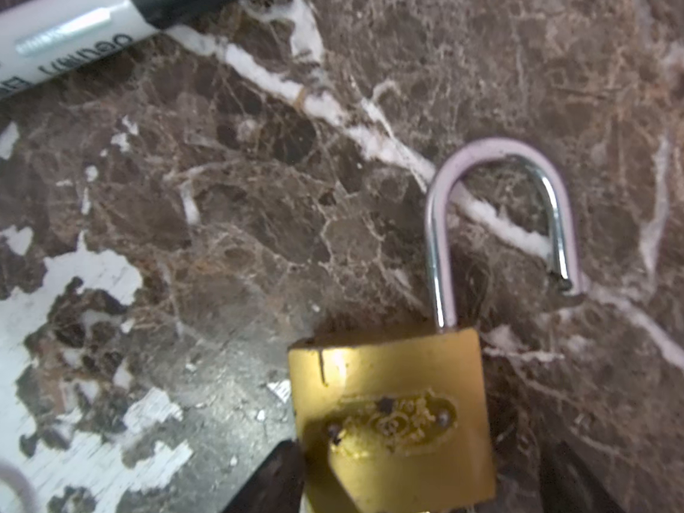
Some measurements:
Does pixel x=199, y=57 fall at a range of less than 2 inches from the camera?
No.
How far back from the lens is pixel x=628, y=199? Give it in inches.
3.7 inches.
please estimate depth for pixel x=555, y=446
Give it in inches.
4.0 inches.
